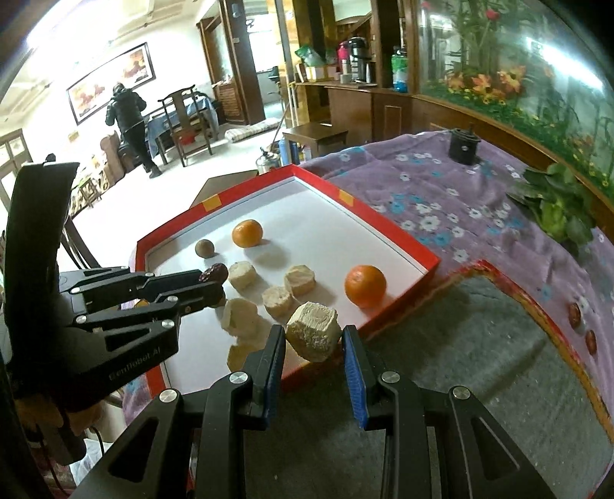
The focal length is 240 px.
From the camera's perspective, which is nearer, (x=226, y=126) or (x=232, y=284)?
(x=232, y=284)

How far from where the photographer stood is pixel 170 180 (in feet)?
7.236

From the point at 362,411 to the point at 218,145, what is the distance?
3391 millimetres

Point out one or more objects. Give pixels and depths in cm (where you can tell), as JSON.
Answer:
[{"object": "red date", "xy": [213, 273], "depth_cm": 17.4}, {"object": "red-rimmed white tray", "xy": [384, 230], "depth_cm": 23.8}, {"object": "leafy plant", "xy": [557, 204]}, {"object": "grey mat", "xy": [480, 365], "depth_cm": 14.7}, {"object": "purple flowered cloth", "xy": [441, 200], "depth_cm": 28.8}, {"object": "black cylinder", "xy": [464, 146], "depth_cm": 33.5}]

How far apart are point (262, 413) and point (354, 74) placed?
6.145 feet

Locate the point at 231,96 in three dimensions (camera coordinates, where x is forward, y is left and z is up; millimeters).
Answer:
(2892, 1262, 2861)

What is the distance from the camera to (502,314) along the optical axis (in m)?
0.167

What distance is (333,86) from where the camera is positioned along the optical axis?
1201 mm

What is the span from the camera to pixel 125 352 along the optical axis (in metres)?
0.076

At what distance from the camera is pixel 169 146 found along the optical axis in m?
2.694

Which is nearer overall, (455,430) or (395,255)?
(455,430)

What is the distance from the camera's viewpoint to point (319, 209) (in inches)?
11.33

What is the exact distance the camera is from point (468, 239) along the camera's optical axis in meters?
0.230

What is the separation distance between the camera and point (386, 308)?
16.2 cm

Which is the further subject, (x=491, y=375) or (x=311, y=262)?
(x=311, y=262)

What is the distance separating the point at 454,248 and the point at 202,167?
2.686 meters

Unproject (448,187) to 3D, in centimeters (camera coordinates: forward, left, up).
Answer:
(30.9, -21.8, 13.4)

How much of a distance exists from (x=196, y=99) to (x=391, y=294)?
341.7 centimetres
